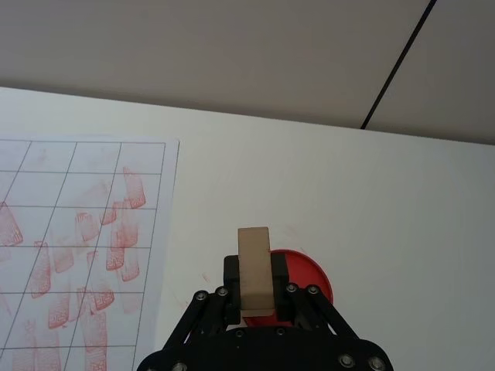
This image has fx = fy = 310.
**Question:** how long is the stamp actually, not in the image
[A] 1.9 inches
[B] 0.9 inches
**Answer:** [A]

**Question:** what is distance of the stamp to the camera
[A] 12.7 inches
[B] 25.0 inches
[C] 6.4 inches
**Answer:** [C]

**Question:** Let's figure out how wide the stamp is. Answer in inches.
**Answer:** 0.7 inches

